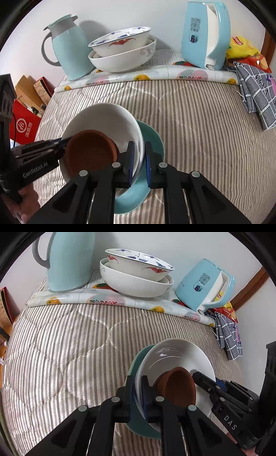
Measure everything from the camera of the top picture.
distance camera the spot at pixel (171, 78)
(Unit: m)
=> 0.229 m
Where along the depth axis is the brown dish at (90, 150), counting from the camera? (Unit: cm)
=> 12.1 cm
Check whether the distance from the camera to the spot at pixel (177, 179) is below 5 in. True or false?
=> True
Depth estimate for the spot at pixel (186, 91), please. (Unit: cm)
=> 21.6 cm
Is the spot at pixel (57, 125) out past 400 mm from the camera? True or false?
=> False
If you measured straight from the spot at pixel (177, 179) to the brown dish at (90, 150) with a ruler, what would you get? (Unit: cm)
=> 10.7 cm
